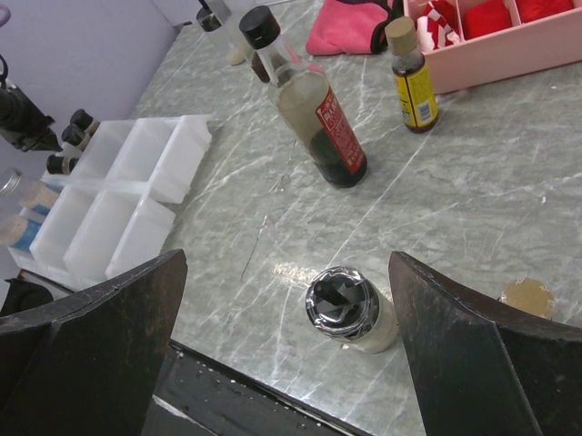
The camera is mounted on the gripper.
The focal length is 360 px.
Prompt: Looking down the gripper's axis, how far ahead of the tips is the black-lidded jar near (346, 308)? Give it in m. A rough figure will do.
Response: 0.05m more.

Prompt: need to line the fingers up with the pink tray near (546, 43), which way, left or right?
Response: Right, I think.

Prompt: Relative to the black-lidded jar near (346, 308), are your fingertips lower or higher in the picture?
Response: In the picture, the fingertips appear higher than the black-lidded jar near (346, 308).

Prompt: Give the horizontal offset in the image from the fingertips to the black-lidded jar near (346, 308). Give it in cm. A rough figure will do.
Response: For the black-lidded jar near (346, 308): 5cm to the right.

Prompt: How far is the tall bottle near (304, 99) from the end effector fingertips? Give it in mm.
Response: It's 249mm.

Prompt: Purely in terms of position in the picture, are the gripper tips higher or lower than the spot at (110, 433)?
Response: In the picture, the gripper tips appear higher than the spot at (110, 433).

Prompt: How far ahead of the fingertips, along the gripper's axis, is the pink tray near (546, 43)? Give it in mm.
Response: Around 327mm to go.

